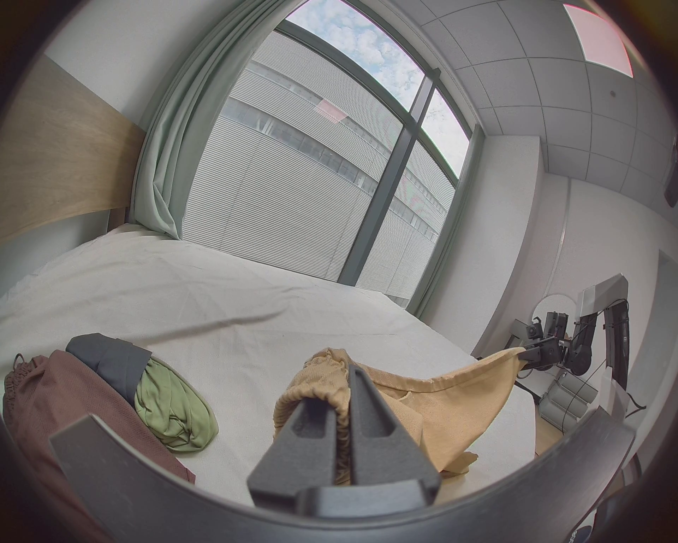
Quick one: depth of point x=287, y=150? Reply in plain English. Relative to the camera, point x=287, y=150 sits at a depth of 39.9 inches.
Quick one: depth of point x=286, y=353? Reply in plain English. Relative to the camera, point x=286, y=353 sits at a depth of 16.8 inches.
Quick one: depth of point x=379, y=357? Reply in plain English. Relative to the camera, point x=379, y=357 sits at a depth of 22.9 inches.
